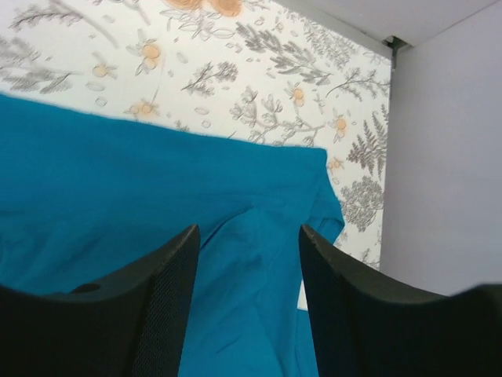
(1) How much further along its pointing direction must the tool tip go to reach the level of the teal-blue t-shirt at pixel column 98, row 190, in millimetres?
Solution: 52mm
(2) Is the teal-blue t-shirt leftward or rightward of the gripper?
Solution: Left
